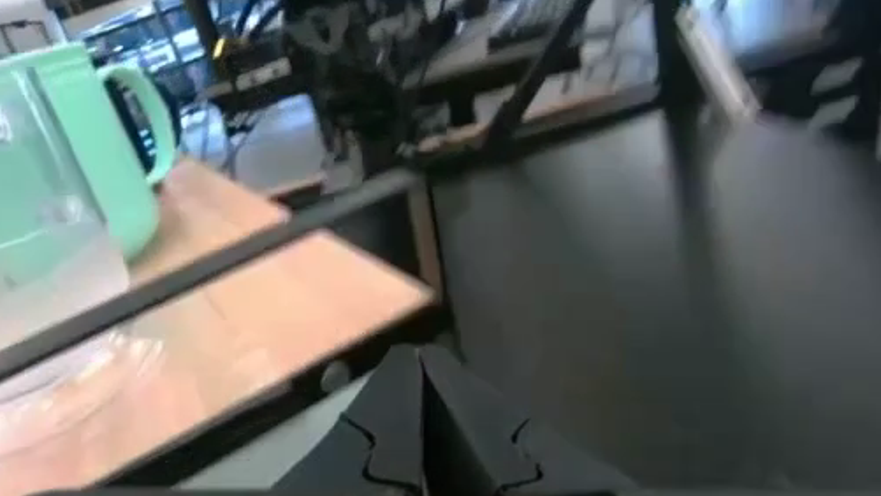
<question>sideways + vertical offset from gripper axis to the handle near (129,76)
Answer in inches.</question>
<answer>Move 5.2 inches left and 2.1 inches up.</answer>
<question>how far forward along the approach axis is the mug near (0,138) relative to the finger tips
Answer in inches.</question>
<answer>Roughly 2.9 inches.</answer>
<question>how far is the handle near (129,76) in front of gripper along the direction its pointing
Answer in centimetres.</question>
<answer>21.2 centimetres along the approach axis.</answer>
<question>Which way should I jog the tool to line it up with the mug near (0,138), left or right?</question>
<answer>Pretty sure it's left.</answer>
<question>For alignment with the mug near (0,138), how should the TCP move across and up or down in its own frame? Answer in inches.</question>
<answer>It's 4.7 inches left and 1.5 inches up in the gripper's frame.</answer>
